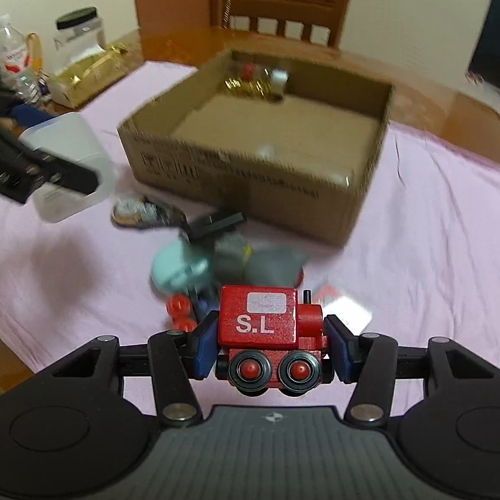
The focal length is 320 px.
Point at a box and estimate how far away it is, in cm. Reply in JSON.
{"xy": [226, 168], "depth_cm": 26.6}
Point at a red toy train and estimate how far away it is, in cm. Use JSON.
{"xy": [271, 339], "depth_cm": 12.8}
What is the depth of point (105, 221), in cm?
30.4
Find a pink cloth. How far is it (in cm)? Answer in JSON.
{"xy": [442, 252], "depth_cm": 29.9}
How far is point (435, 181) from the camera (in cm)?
35.9
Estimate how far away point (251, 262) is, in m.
0.242
